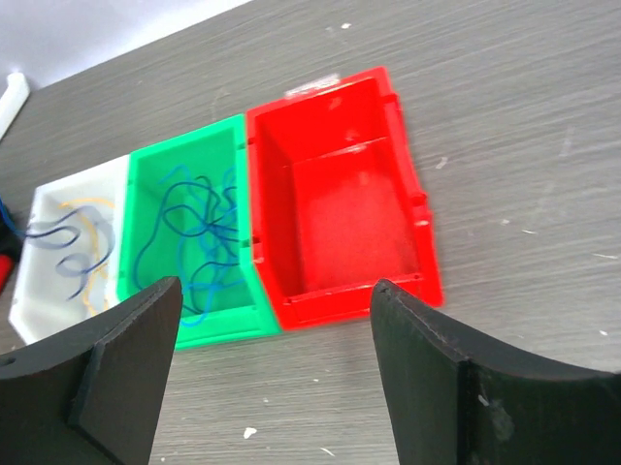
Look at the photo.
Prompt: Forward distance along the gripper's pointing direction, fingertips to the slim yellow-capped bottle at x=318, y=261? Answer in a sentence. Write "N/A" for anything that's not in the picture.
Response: N/A

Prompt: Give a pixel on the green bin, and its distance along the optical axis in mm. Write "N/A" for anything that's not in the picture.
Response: x=215, y=325, 333 millimetres

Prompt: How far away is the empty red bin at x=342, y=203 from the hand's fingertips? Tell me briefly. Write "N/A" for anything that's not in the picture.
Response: Estimated at 239 millimetres.

